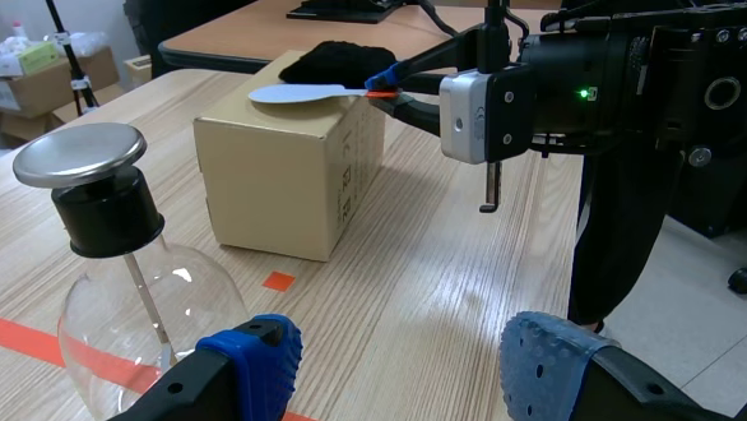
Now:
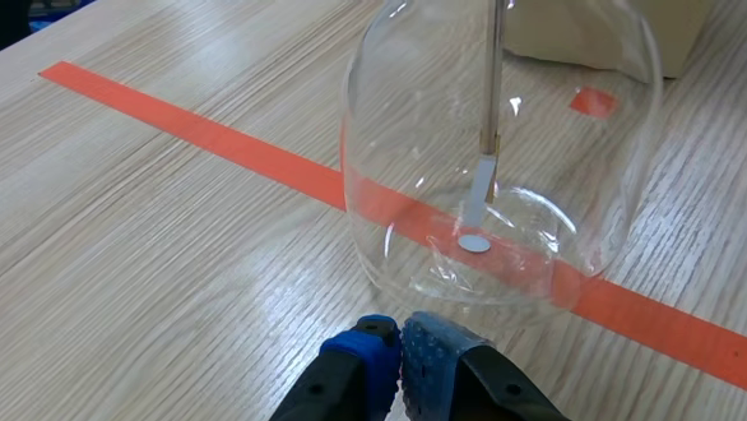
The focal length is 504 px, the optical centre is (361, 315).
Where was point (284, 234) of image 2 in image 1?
[49, 401]
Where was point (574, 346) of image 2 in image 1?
out of view
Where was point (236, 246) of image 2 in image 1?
[11, 416]
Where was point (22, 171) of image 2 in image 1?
out of view
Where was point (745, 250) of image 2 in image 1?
[346, 372]
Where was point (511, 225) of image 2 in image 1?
hidden
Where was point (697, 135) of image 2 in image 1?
[333, 299]
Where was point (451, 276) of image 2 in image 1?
hidden
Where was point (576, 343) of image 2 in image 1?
out of view
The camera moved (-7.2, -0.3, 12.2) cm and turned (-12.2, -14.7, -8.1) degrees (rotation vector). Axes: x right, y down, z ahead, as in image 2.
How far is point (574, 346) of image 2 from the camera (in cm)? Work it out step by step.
In image 1: out of view, so can't triangulate
Estimated depth ≈ 16.8 cm
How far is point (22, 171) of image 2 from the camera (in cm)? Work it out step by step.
In image 1: out of view, so can't triangulate
Estimated depth ≈ 25.9 cm
